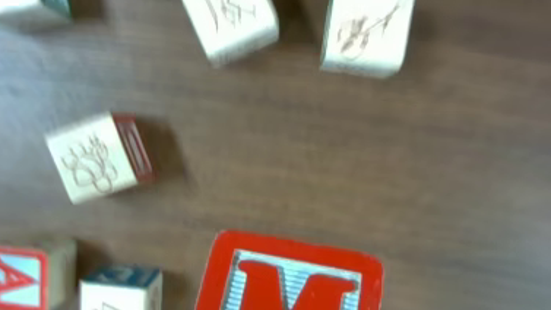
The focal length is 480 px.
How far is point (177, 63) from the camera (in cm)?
21.3
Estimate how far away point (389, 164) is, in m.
0.219
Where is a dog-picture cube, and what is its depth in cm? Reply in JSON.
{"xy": [369, 19], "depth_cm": 17.8}
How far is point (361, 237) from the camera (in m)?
0.227
